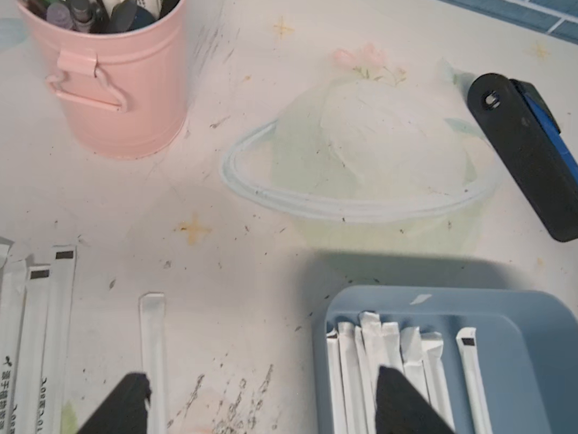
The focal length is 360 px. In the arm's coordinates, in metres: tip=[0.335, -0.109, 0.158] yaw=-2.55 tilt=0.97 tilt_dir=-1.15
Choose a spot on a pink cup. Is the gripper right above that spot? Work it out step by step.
Pink cup: at (116, 81)
Where the gripper would land: (204, 374)
Error right in the image ≈ -0.066 m
Error up in the image ≈ 0.136 m
Image right, in the arm's axes = (cos(yaw), sin(yaw)) = (cos(-2.55), sin(-2.55)) = (-0.830, -0.558)
Image up, in the arm's axes = (-sin(yaw), cos(yaw)) = (0.558, -0.830)
Move = error right × image right + error up × image up = -0.066 × (-0.830, -0.558) + 0.136 × (0.558, -0.830) = (0.131, -0.076) m
Target = tip + move = (0.335, -0.109) + (0.131, -0.076) = (0.466, -0.185) m
Distance to move = √(0.131² + (-0.076)²) = 0.151 m
Lined up (within 0.02 m)? 0.151 ≥ 0.02, so no
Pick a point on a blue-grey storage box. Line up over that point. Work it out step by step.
Blue-grey storage box: at (553, 424)
Where the gripper would land: (204, 374)
Error right in the image ≈ 0.245 m
Error up in the image ≈ -0.030 m
Image right, in the arm's axes = (cos(yaw), sin(yaw)) = (cos(-2.55), sin(-2.55)) = (-0.830, -0.558)
Image up, in the arm's axes = (-sin(yaw), cos(yaw)) = (0.558, -0.830)
Move = error right × image right + error up × image up = 0.245 × (-0.830, -0.558) + (-0.030) × (0.558, -0.830) = (-0.220, -0.112) m
Target = tip + move = (0.335, -0.109) + (-0.220, -0.112) = (0.115, -0.221) m
Distance to move = √((-0.220)² + (-0.112)²) = 0.247 m
Lined up to begin with (within 0.02 m)? 0.247 ≥ 0.02, so no
